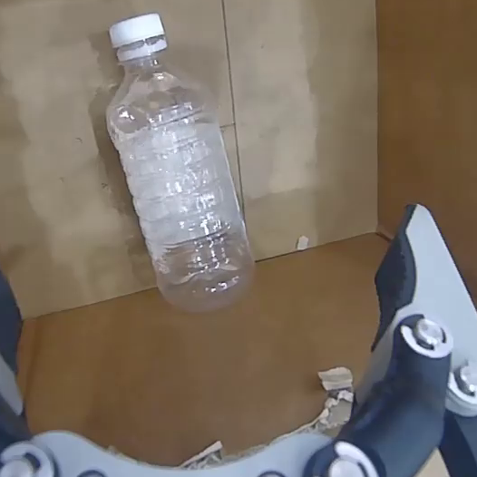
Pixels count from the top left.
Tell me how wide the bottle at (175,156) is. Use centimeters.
My estimate is 6.4 centimeters.
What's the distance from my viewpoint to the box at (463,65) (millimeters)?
The camera is 243 millimeters from the box at (463,65).
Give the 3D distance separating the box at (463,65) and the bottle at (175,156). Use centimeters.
17.3 centimeters
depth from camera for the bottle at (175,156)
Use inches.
The bottle at (175,156) sits about 10.1 inches away.
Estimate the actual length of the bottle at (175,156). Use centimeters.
Roughly 18.5 centimeters at its longest.
